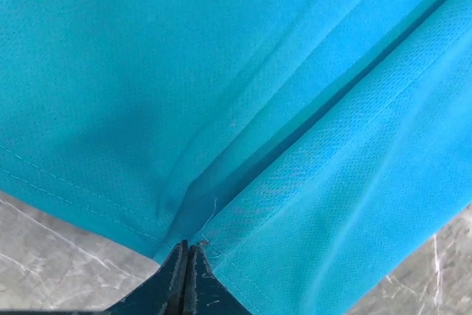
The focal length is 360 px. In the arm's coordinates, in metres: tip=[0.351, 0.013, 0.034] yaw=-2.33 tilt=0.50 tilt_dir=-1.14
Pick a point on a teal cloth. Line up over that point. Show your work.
Teal cloth: at (302, 130)
Spot straight below the gripper: (185, 235)
Offset right in the picture ≈ 0.054 m
Offset up in the picture ≈ 0.045 m
Picture right, in the arm's axes = (cos(yaw), sin(yaw)) = (cos(-2.33), sin(-2.33)) = (-0.688, -0.725)
Picture up, in the arm's axes = (-sin(yaw), cos(yaw)) = (0.725, -0.688)
Move = offset right × picture right + offset up × picture up = 0.054 × (-0.688, -0.725) + 0.045 × (0.725, -0.688) = (-0.005, -0.070) m
Target = tip + move = (0.351, 0.013) + (-0.005, -0.070) = (0.346, -0.057) m
Distance to move = √((-0.005)² + (-0.070)²) = 0.070 m
Lined up already (within 0.02 m)? 0.070 ≥ 0.02, so no
